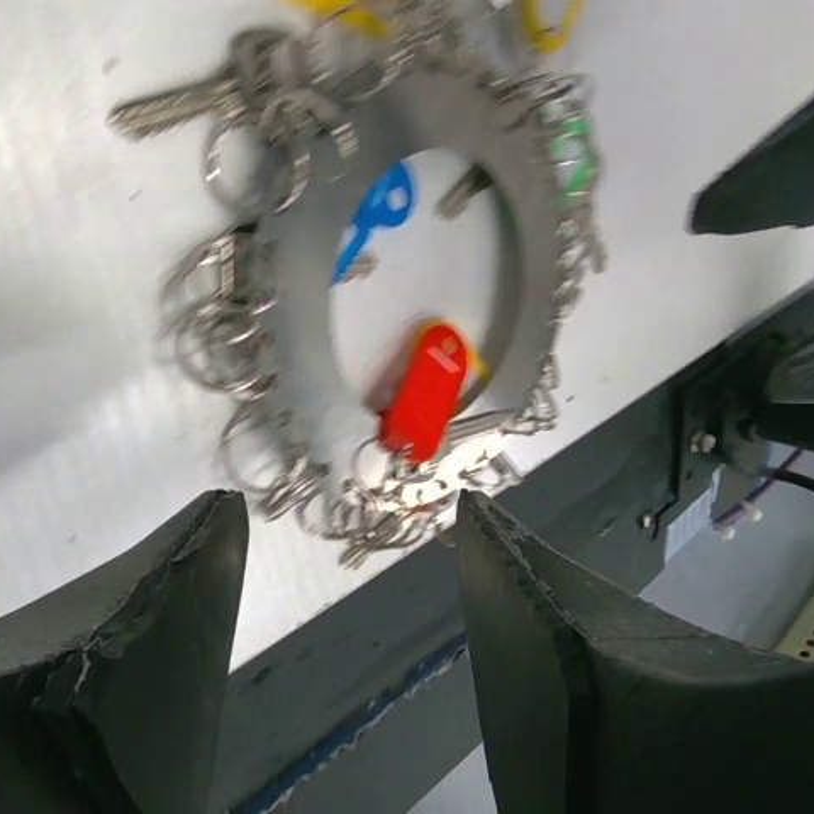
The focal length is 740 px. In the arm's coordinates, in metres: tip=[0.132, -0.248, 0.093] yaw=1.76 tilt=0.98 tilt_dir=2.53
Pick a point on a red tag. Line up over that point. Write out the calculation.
Red tag: at (418, 414)
Where the gripper would land: (172, 443)
Error right in the image ≈ 0.077 m
Error up in the image ≈ -0.003 m
Image right, in the arm's axes = (cos(yaw), sin(yaw)) = (cos(1.76), sin(1.76)) = (-0.188, 0.982)
Image up, in the arm's axes = (-sin(yaw), cos(yaw)) = (-0.982, -0.188)
Move = error right × image right + error up × image up = 0.077 × (-0.188, 0.982) + (-0.003) × (-0.982, -0.188) = (-0.012, 0.076) m
Target = tip + move = (0.132, -0.248) + (-0.012, 0.076) = (0.120, -0.172) m
Length of the move = √((-0.012)² + 0.076²) = 0.077 m
Lined up already (within 0.02 m)? 0.077 ≥ 0.02, so no
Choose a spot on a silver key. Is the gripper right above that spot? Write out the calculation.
Silver key: at (223, 94)
Where the gripper would land: (172, 443)
Error right in the image ≈ 0.015 m
Error up in the image ≈ 0.086 m
Image right, in the arm's axes = (cos(yaw), sin(yaw)) = (cos(1.76), sin(1.76)) = (-0.188, 0.982)
Image up, in the arm's axes = (-sin(yaw), cos(yaw)) = (-0.982, -0.188)
Move = error right × image right + error up × image up = 0.015 × (-0.188, 0.982) + 0.086 × (-0.982, -0.188) = (-0.087, -0.001) m
Target = tip + move = (0.132, -0.248) + (-0.087, -0.001) = (0.045, -0.249) m
Length of the move = √((-0.087)² + (-0.001)²) = 0.087 m
Lined up (within 0.02 m)? 0.087 ≥ 0.02, so no
